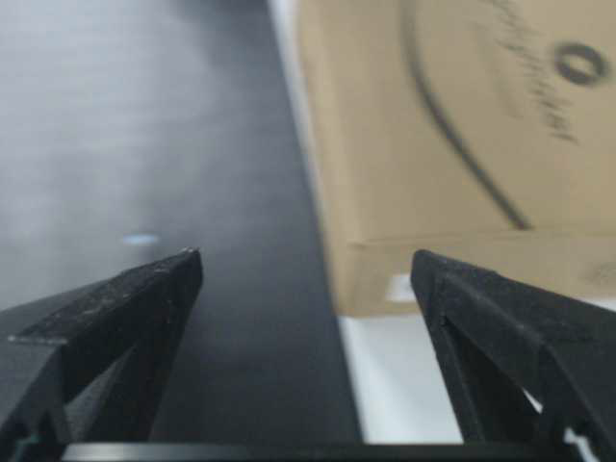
Is the spot at <351, 367> at less than 80 cm from the camera? Reply YES or NO. YES
I need to know which is nearer the camera, the spot at <97, 67> or the spot at <122, 263>. The spot at <122, 263> is closest.
What is the distance between the spot at <426, 383> and the spot at <351, 367>, measured point to point? No need to be exact. Best guess: 5 cm.
